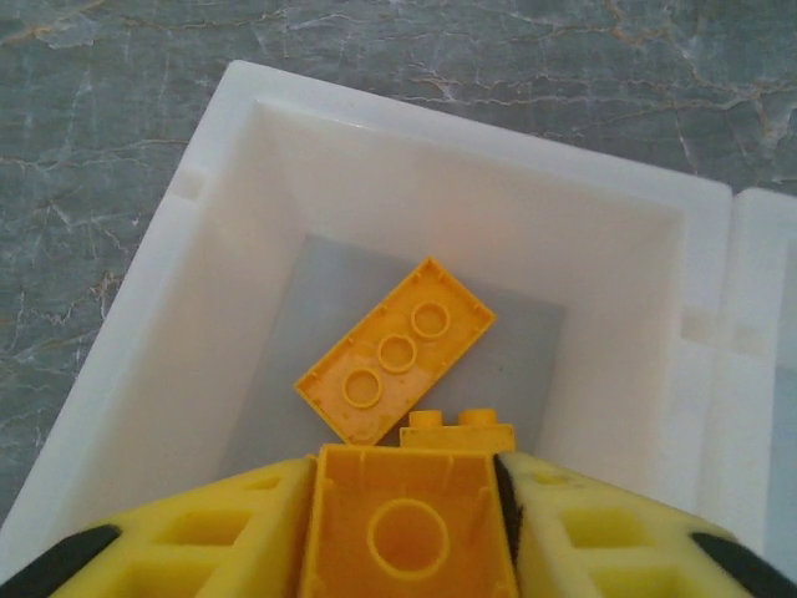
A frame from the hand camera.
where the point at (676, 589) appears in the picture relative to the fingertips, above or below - Below.
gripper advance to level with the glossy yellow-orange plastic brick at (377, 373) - 6.3 cm.
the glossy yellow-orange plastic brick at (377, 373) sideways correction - 0.7 cm to the left.
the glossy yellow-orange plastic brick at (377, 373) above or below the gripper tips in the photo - Above.
